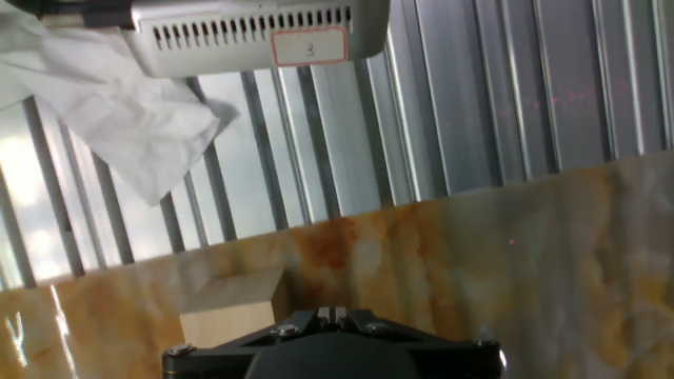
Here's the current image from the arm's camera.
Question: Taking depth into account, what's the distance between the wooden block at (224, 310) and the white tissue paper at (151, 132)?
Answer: ~5.5 in

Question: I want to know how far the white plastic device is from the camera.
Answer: ~5.9 in

